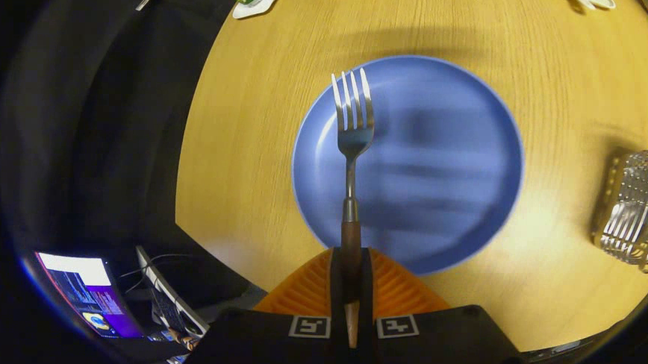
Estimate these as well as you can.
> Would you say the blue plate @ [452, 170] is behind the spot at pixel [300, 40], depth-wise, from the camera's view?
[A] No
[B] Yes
A
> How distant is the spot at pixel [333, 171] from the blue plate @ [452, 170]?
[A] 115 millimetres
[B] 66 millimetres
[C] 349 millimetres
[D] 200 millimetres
A
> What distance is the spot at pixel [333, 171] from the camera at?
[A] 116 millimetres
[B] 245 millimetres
B
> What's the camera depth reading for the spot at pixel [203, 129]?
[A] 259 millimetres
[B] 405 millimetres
B
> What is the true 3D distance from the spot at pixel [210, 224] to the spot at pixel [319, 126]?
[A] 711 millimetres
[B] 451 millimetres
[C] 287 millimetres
C
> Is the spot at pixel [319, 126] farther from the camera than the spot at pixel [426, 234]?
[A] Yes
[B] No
A
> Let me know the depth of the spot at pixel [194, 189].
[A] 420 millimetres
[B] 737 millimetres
A
